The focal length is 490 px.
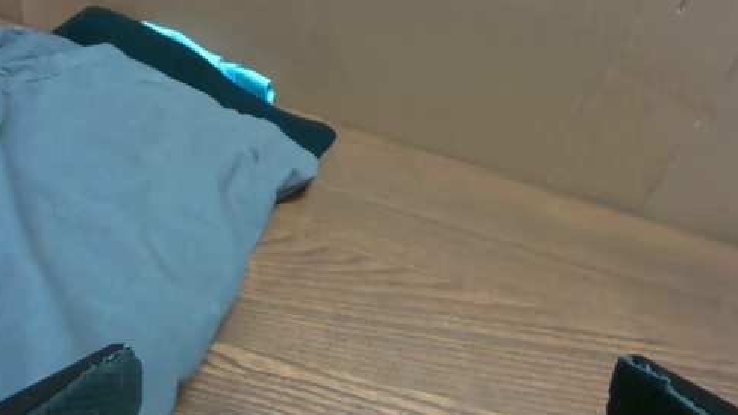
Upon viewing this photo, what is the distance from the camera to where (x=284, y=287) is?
348mm

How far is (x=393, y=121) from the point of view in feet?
1.967

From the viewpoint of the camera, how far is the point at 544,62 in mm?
547

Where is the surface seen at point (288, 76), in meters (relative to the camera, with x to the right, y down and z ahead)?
(-0.094, -0.154, 0.579)

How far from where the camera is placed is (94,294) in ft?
0.782

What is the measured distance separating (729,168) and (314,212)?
0.536m

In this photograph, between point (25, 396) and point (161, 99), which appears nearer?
point (25, 396)

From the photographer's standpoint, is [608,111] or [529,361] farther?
[608,111]

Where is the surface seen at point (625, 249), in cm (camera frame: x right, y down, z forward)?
(29.1, 4.7, 55.2)

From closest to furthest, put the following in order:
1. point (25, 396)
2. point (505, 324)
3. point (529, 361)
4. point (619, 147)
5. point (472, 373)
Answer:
point (25, 396) → point (472, 373) → point (529, 361) → point (505, 324) → point (619, 147)

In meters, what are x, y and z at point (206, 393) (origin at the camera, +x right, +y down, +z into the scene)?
(-0.087, 0.099, 0.265)

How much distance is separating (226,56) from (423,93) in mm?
234

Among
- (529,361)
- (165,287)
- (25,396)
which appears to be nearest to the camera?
(25,396)

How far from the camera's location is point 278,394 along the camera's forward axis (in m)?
0.276

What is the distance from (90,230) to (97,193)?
0.119ft

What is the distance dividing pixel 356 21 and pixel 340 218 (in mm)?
236

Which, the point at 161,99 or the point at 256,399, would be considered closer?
the point at 256,399

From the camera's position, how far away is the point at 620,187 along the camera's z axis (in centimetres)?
62.8

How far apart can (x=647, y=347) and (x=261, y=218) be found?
1.110 ft

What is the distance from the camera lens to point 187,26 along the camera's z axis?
0.557 m

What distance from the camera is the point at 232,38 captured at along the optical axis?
0.559m

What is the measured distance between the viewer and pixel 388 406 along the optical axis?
29.0cm

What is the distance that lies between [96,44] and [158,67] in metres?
0.071
